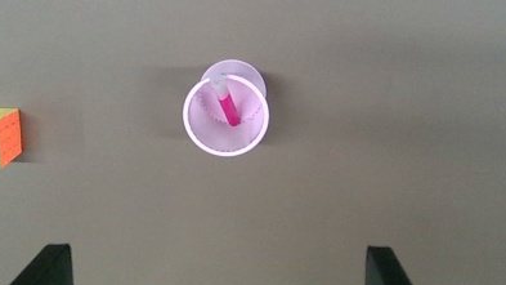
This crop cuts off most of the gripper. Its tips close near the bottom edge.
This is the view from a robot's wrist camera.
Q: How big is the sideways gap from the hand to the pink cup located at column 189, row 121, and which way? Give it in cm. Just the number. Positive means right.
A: -5.6
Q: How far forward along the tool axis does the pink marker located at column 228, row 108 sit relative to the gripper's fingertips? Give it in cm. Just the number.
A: 43.6
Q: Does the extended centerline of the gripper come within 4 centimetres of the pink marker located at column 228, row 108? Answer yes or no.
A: Yes.
